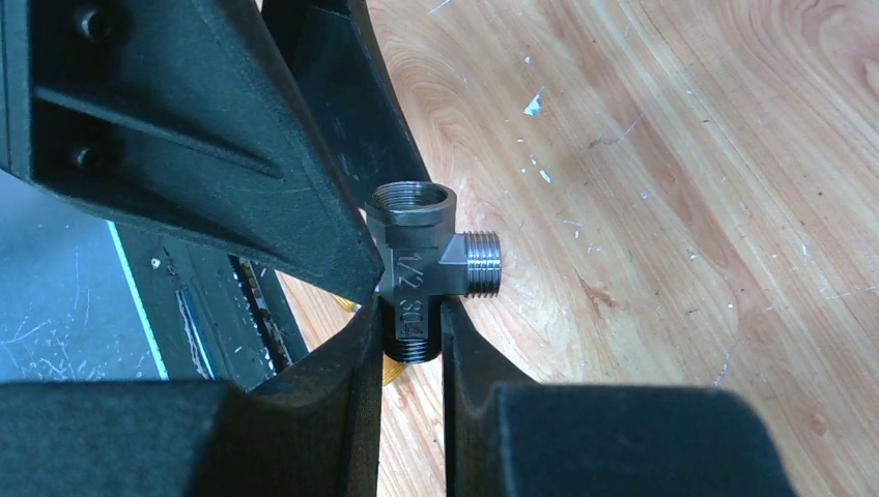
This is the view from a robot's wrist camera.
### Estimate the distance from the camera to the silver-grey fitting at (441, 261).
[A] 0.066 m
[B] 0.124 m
B

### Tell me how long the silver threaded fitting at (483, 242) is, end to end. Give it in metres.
0.019 m

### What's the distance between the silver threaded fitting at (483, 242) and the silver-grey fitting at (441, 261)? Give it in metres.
0.014 m

